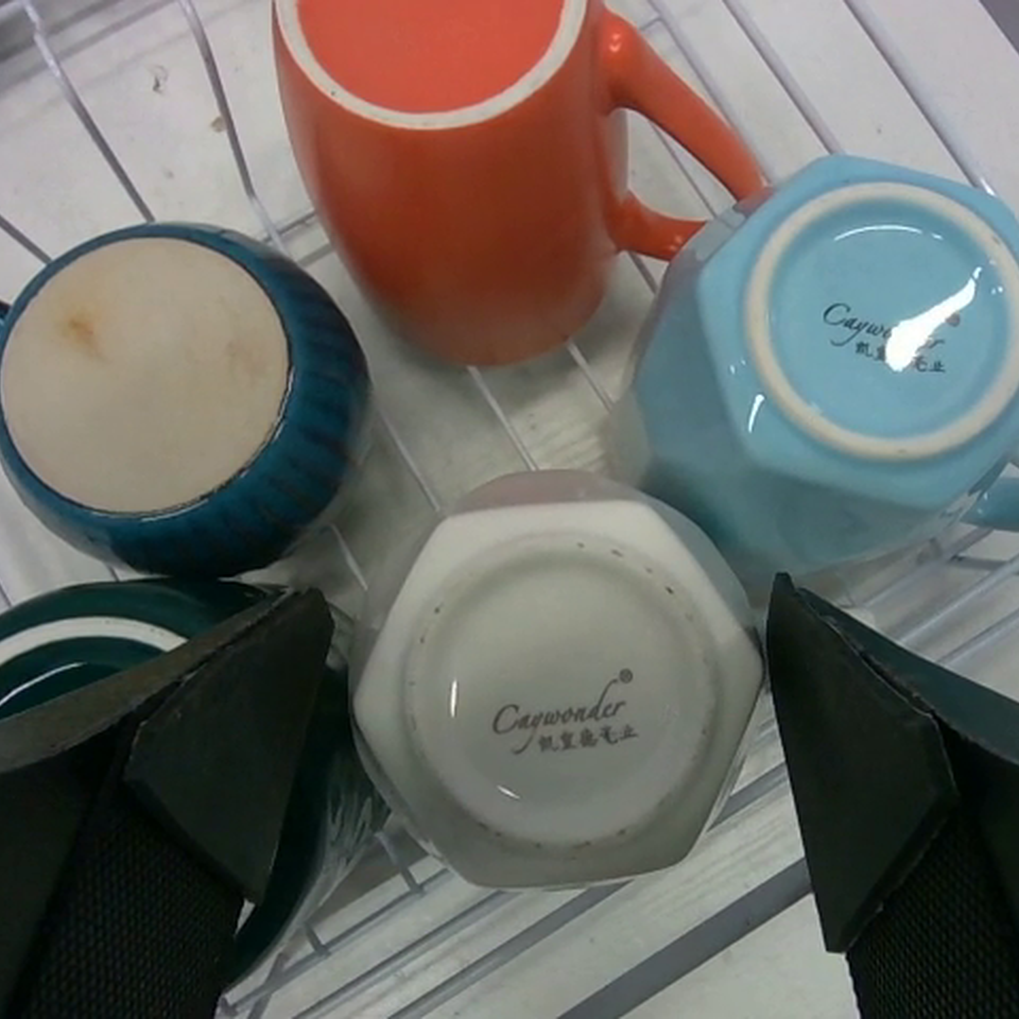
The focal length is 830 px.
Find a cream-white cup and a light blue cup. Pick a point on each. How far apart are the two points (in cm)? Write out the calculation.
Cream-white cup: at (559, 712), depth ≈ 12.2 cm
Light blue cup: at (867, 361), depth ≈ 13.2 cm
Gap across the image ≈ 7.2 cm
Depth gap = 13.2 - 12.2 = 1.0 cm
Straight-line distance = √(gap across the image² + depth gap²) = √(7.2² + 1.0²) = 7.3 cm
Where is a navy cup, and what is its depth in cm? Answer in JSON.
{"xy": [156, 393], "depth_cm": 17.6}
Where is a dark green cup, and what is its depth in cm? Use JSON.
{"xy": [18, 659], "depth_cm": 14.7}
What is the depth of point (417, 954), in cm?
24.4
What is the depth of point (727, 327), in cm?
13.3
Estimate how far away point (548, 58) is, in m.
0.147
